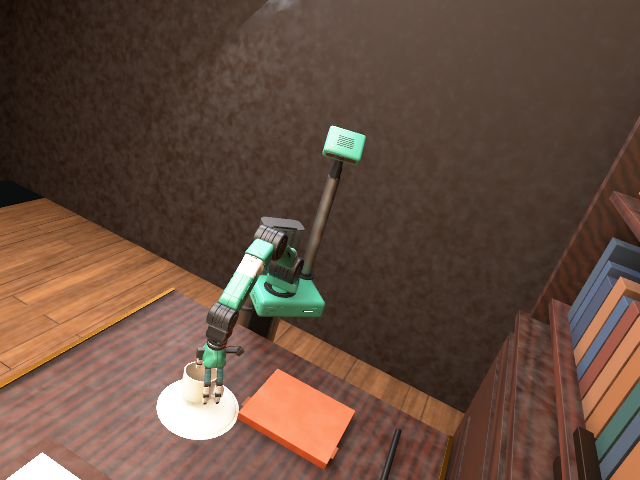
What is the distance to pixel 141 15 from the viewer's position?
3172mm

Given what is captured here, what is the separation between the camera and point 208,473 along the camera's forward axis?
132.4 cm

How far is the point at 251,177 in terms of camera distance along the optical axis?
10.469 feet

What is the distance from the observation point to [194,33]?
10.021ft

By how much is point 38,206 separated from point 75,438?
10.407ft

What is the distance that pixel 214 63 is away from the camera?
3.06 metres

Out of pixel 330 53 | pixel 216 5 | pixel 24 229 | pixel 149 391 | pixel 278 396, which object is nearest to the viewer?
pixel 149 391

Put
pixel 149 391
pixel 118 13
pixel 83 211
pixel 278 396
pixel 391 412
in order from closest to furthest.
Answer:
pixel 149 391
pixel 278 396
pixel 391 412
pixel 118 13
pixel 83 211

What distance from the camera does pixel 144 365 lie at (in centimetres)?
161.6

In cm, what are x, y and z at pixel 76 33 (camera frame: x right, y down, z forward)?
(-176.1, -149.3, 342.7)

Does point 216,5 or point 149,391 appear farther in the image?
point 216,5

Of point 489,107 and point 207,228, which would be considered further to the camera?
point 207,228

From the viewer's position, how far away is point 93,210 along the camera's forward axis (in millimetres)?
3867

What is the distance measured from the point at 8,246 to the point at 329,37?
2.59 meters

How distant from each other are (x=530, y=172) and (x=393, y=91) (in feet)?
2.83

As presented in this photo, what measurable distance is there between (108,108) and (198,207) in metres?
1.01

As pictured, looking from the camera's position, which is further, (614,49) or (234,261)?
(234,261)

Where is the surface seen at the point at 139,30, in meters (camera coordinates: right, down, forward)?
(-1.223, -1.420, 3.211)

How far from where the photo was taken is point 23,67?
12.221ft

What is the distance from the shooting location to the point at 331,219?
304.5 cm

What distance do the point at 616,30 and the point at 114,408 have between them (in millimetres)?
2599

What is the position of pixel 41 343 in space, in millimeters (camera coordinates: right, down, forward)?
(-1527, 567, 2597)

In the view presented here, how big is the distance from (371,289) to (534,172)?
3.915 ft
